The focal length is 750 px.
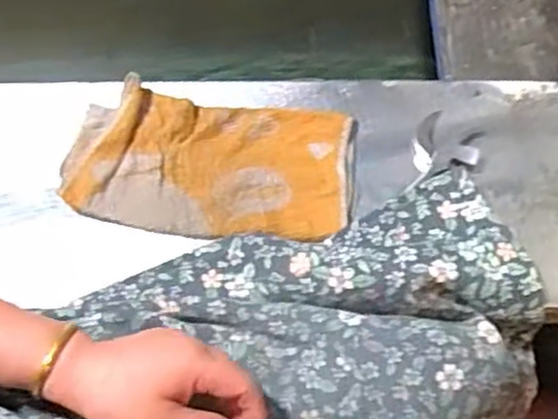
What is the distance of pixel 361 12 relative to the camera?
767 millimetres

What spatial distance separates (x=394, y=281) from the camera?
585mm

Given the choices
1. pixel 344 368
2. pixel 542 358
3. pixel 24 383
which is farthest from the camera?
pixel 542 358

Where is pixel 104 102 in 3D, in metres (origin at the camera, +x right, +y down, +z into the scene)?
(-0.161, -0.098, 0.687)

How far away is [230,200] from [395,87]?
0.191m

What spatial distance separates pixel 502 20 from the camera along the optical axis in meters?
0.747

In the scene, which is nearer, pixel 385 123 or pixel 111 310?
pixel 111 310

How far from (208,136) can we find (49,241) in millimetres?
173

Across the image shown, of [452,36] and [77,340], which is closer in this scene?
[77,340]

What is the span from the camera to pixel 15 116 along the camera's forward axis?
2.256 ft

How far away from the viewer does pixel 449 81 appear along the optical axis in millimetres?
705

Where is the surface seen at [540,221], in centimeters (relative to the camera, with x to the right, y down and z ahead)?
(22.6, 1.1, 64.8)

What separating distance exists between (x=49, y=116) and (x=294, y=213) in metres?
0.244

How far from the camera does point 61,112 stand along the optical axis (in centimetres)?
68.4

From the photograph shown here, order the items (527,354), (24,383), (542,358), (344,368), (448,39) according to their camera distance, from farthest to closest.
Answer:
(542,358)
(448,39)
(527,354)
(344,368)
(24,383)

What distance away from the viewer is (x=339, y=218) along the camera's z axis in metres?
0.638

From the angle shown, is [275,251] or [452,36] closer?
[275,251]

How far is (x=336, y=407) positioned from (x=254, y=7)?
44.6 cm

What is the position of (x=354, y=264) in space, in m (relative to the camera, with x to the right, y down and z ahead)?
(0.059, 0.043, 0.589)

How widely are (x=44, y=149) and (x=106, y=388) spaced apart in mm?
283

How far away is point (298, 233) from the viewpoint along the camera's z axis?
0.637 m

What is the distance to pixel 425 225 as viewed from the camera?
632mm

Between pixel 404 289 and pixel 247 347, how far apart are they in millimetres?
131
